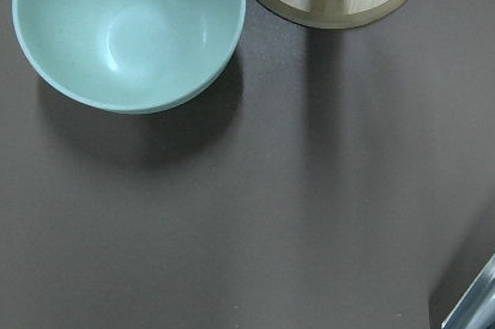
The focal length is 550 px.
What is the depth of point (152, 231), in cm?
35.9
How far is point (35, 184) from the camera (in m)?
0.359
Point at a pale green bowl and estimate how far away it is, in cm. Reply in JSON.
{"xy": [130, 0], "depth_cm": 37.0}
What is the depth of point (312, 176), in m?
0.371
